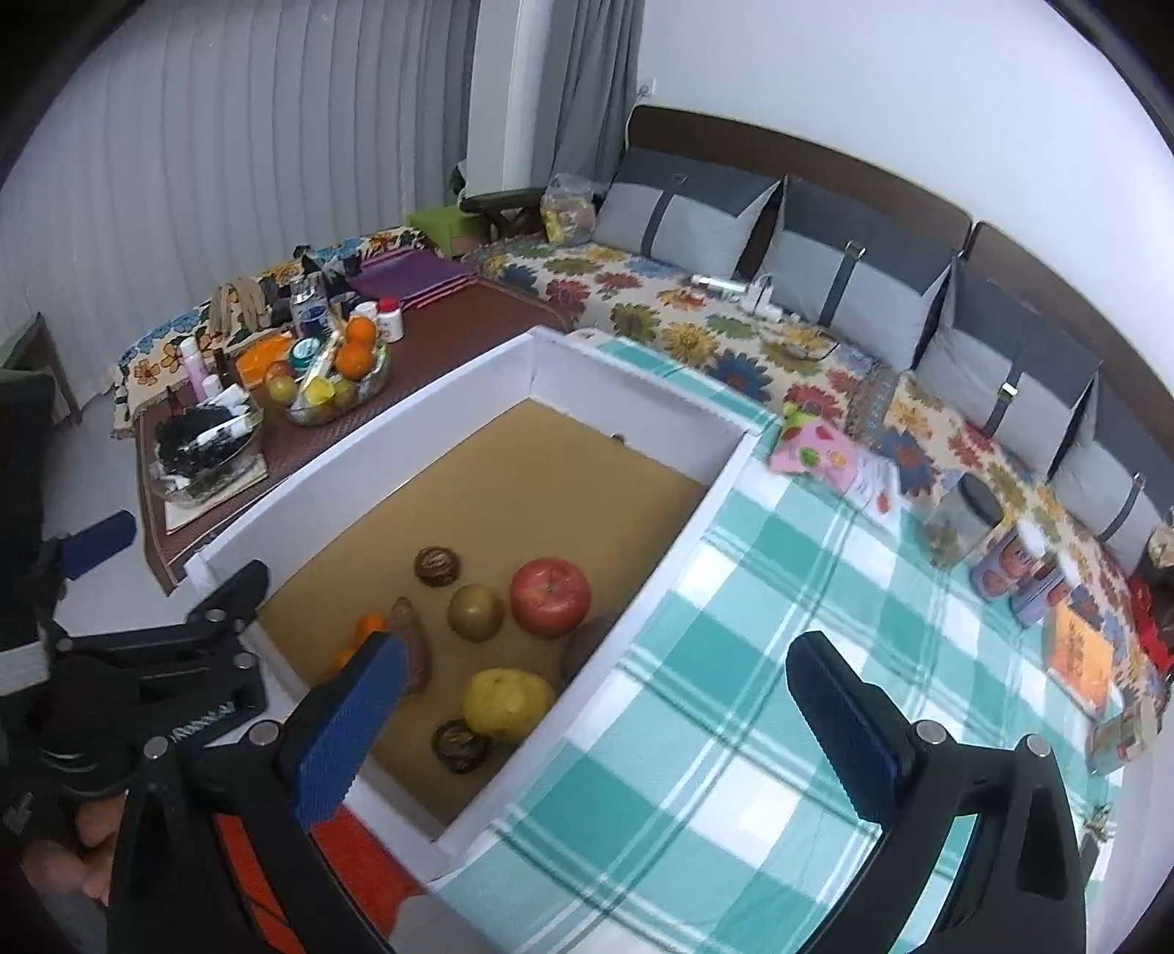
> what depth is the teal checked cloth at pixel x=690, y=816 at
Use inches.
11.4 in.
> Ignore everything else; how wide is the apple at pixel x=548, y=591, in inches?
2.6 in.
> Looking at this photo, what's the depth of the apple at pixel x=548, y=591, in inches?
14.0 in.
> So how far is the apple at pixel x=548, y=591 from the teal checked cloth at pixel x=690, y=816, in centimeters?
21.9 cm.
